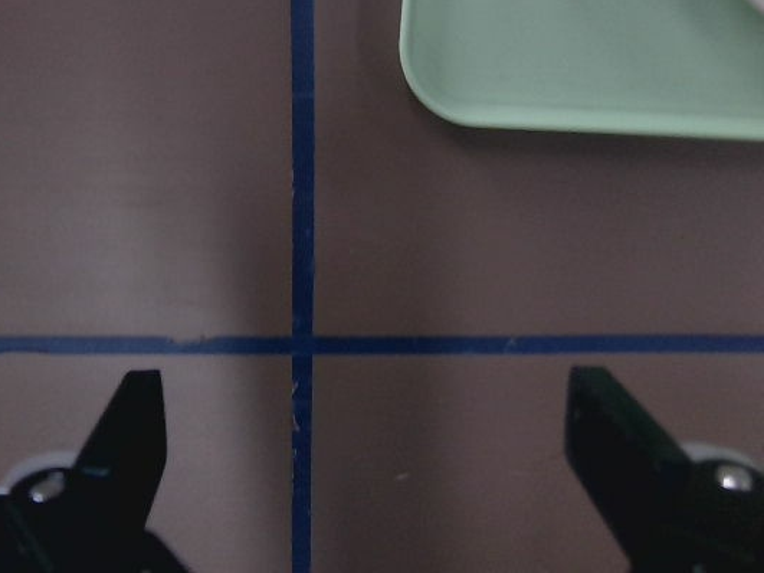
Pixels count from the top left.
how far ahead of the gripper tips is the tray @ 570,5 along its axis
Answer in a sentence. The tray @ 570,5 lies ahead of the gripper tips, along the gripper axis, by 5.7 inches.
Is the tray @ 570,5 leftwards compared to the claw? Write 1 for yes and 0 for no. 0
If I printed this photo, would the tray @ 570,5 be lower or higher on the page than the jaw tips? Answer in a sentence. The tray @ 570,5 is higher in the photo.
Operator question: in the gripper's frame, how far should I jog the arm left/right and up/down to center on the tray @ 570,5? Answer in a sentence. The alignment correction needed for the tray @ 570,5 in the tool frame is 3.6 inches right and 4.0 inches up.
